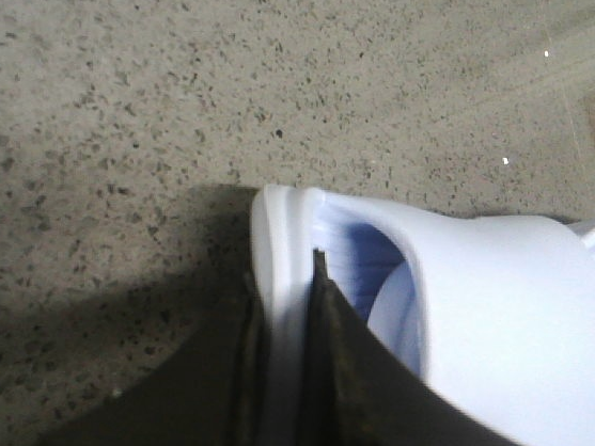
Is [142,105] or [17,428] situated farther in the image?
[142,105]

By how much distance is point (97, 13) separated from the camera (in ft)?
0.462

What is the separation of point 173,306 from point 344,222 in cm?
5.9

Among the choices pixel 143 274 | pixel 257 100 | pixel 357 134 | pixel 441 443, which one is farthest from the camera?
pixel 357 134

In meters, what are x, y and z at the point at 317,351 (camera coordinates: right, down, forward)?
(0.004, 0.024, 0.102)

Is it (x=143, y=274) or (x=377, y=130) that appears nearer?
(x=143, y=274)

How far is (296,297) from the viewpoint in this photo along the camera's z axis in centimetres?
11.9

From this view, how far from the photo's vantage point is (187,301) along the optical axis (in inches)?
5.53

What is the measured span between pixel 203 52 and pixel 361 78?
0.250ft

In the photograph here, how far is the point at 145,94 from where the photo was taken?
0.476 ft

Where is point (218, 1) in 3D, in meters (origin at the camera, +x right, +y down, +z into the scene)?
(-0.026, -0.074, 0.171)

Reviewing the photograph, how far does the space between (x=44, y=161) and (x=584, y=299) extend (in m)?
0.184

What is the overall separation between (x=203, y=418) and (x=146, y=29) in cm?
12.1

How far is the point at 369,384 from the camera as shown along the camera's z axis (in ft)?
0.255

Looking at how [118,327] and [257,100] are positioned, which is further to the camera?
[257,100]

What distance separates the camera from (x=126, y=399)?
0.069 meters

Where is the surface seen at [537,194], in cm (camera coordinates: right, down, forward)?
(13.4, -1.6, 29.6)

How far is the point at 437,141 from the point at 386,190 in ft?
0.166

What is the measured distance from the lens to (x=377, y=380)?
7.9cm

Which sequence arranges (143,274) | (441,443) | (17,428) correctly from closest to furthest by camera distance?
(441,443), (17,428), (143,274)

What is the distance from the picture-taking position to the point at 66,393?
0.383ft

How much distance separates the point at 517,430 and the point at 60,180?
151 mm

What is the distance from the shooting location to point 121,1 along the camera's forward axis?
0.146 m
